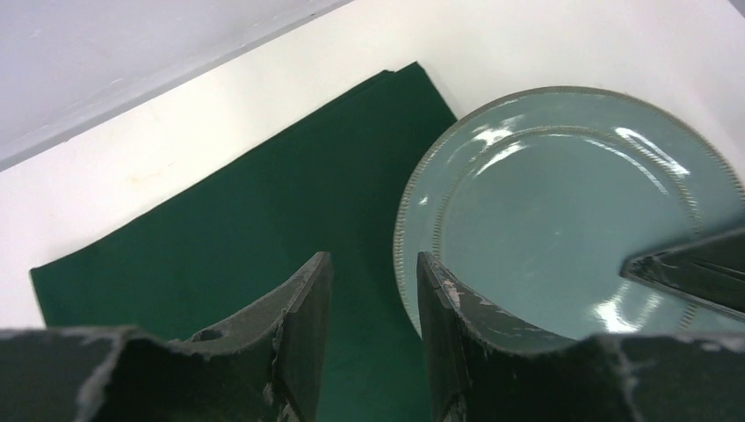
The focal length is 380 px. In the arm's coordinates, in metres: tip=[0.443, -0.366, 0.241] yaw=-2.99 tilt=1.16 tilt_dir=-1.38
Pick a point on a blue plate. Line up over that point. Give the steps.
Blue plate: at (570, 179)
Spot straight below the gripper: (397, 295)
Gap right in the image ≈ 0.124 m
Gap up in the image ≈ 0.068 m
Image right, in the arm's axes = (cos(yaw), sin(yaw)) = (cos(-2.99), sin(-2.99)) = (-0.989, -0.151)
Image up, in the arm's axes = (-sin(yaw), cos(yaw)) = (0.151, -0.989)
Move = gap right × image right + gap up × image up = 0.124 × (-0.989, -0.151) + 0.068 × (0.151, -0.989) = (-0.112, -0.086) m
Target = tip + move = (0.443, -0.366) + (-0.112, -0.086) = (0.331, -0.452) m
Distance to move = √((-0.112)² + (-0.086)²) = 0.141 m
Lined up before moving (within 0.02 m)? 0.141 ≥ 0.02, so no
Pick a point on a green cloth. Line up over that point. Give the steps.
Green cloth: at (303, 198)
Spot straight below the gripper: (397, 295)
Gap right in the image ≈ -0.092 m
Gap up in the image ≈ 0.098 m
Image right, in the arm's axes = (cos(yaw), sin(yaw)) = (cos(-2.99), sin(-2.99)) = (-0.989, -0.151)
Image up, in the arm's axes = (-sin(yaw), cos(yaw)) = (0.151, -0.989)
Move = gap right × image right + gap up × image up = -0.092 × (-0.989, -0.151) + 0.098 × (0.151, -0.989) = (0.106, -0.083) m
Target = tip + move = (0.443, -0.366) + (0.106, -0.083) = (0.549, -0.449) m
Distance to move = √(0.106² + (-0.083)²) = 0.135 m
Lined up before moving (within 0.02 m)? 0.135 ≥ 0.02, so no
